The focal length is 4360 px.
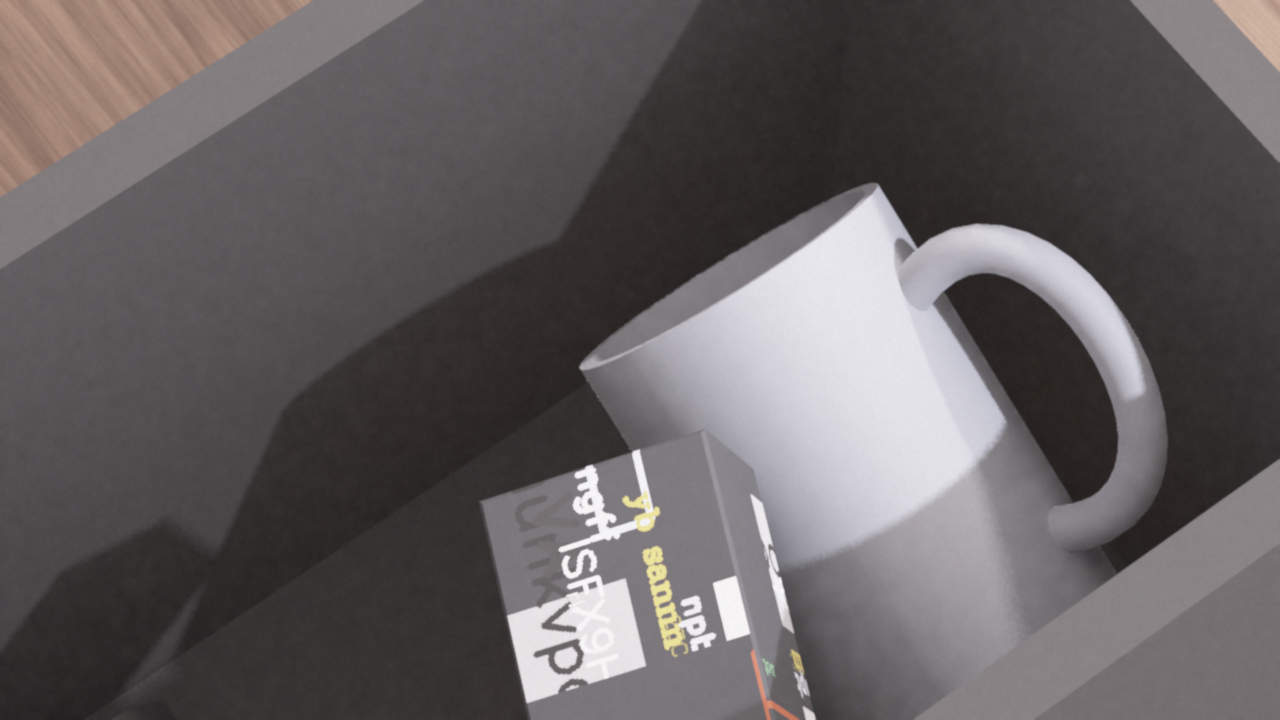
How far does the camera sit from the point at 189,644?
1.02 meters

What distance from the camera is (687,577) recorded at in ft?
2.74

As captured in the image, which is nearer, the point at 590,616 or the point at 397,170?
the point at 590,616

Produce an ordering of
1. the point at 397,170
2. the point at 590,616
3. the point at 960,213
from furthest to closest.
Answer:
the point at 960,213 → the point at 397,170 → the point at 590,616

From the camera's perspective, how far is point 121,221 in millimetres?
837

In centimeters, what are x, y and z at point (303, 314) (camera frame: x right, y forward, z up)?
(-7.1, 92.0, 1.0)

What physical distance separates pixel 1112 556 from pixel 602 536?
223mm

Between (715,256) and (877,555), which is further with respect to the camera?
(715,256)

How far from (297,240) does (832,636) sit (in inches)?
5.35

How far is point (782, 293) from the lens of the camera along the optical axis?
0.87 meters

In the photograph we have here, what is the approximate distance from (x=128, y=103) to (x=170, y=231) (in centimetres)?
24.1

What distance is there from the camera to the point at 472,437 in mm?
1031

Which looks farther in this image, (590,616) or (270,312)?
(270,312)

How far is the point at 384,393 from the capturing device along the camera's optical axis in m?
0.98

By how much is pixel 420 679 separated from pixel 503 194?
138 millimetres

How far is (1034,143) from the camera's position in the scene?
3.049ft

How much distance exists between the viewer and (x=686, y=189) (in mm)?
999

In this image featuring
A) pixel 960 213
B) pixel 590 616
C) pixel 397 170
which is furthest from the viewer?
pixel 960 213

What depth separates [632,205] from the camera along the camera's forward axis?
0.99 metres

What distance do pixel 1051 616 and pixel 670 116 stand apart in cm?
15.4

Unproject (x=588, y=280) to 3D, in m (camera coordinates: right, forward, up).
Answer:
(-0.012, 1.003, 0.018)

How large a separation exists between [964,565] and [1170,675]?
0.07 metres

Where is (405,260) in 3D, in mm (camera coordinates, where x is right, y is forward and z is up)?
(-50, 932, 21)
